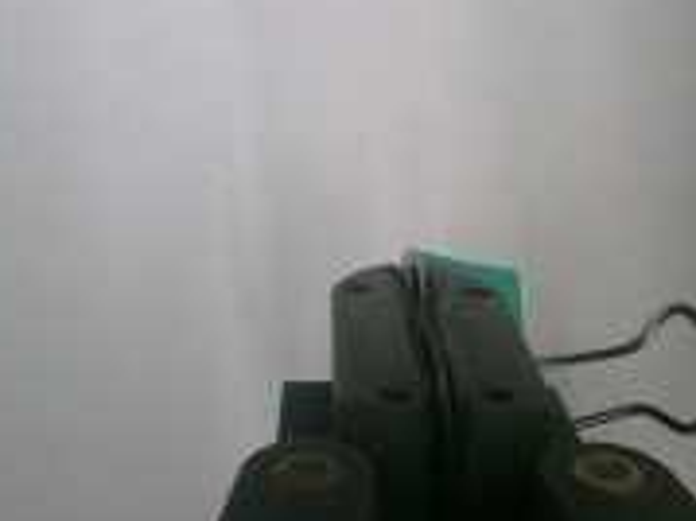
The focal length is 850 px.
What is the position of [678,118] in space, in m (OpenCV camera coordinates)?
(0.068, -0.029, 0.175)

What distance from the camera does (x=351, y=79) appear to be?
7.01 inches

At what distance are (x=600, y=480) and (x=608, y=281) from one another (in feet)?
0.348

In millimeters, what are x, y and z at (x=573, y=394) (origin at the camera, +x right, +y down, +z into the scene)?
(47, 28, 174)

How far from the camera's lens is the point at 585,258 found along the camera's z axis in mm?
175

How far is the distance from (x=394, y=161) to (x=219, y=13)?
48 millimetres

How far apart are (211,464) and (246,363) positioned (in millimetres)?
23

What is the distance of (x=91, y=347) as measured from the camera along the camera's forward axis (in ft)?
0.585

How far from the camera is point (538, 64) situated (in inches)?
6.96

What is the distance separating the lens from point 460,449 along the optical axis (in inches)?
3.28

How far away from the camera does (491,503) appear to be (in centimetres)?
8.2

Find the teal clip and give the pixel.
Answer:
(476, 270)

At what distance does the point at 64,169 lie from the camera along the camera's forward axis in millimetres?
180

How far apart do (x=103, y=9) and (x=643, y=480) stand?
0.150 meters

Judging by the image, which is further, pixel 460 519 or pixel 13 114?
pixel 13 114

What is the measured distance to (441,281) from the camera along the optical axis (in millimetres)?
127

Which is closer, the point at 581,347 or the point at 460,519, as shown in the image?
the point at 460,519
